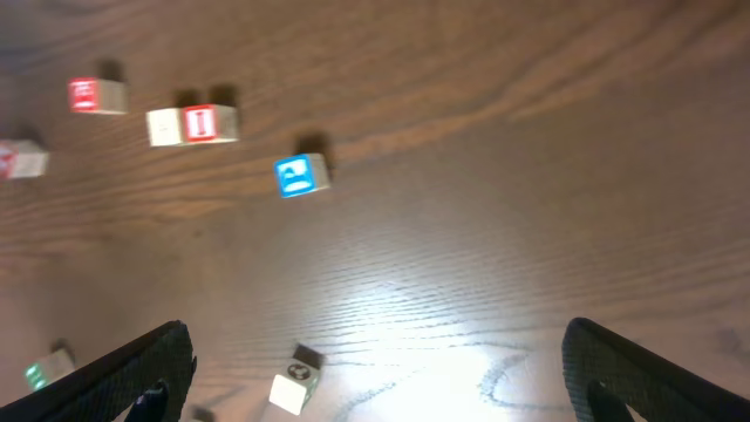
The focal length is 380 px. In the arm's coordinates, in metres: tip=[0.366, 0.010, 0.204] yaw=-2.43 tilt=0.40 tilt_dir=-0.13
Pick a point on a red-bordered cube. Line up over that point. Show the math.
Red-bordered cube: at (209, 118)
Spot straight below the gripper: (448, 218)
Gap right in the image ≈ -0.194 m
Gap up in the image ≈ 0.079 m
Image right, in the arm's axes = (cos(yaw), sin(yaw)) = (cos(-2.43), sin(-2.43)) = (-0.757, -0.653)
Image up, in the arm's axes = (-sin(yaw), cos(yaw)) = (0.653, -0.757)
Move = gap right × image right + gap up × image up = -0.194 × (-0.757, -0.653) + 0.079 × (0.653, -0.757) = (0.198, 0.067) m
Goal = tip + move = (0.366, 0.010) + (0.198, 0.067) = (0.564, 0.077) m
Distance to move = √(0.198² + 0.067²) = 0.209 m
Lined up before moving (within 0.02 m)? 0.209 ≥ 0.02, so no
